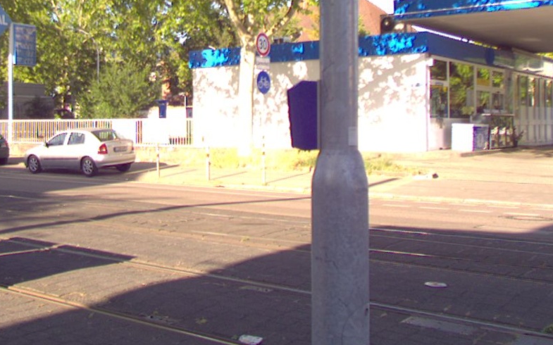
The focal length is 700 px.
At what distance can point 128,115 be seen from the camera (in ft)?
100

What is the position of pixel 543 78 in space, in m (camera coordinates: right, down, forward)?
(12.74, -4.55, 36.83)

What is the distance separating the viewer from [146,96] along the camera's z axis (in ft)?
109

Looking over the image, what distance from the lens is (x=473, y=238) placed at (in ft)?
29.4

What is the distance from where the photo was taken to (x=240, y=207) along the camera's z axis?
1204 cm

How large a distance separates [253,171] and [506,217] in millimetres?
9936

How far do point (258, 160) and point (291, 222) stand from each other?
37.7 feet

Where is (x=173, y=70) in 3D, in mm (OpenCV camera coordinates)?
(-8727, -8435, 58935)

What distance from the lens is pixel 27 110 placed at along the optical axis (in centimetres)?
5431

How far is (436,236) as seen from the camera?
8783mm

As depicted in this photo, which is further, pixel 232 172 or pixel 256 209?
pixel 232 172

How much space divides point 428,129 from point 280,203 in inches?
467

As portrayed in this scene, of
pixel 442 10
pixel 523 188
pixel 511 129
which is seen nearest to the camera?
pixel 523 188

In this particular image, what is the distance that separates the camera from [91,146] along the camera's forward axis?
67.5ft

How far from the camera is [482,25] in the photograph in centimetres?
2628

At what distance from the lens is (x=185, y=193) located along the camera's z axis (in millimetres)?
15473

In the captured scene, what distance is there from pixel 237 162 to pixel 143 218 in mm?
11625

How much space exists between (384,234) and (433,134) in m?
15.8

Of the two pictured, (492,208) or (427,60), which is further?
(427,60)

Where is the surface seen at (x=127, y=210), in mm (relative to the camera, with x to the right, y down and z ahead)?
(-2365, 594, 10968)

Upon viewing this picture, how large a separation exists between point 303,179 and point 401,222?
27.7 feet

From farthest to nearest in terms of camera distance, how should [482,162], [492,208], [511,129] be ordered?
[511,129] > [482,162] > [492,208]

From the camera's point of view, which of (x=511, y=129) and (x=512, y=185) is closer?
(x=512, y=185)
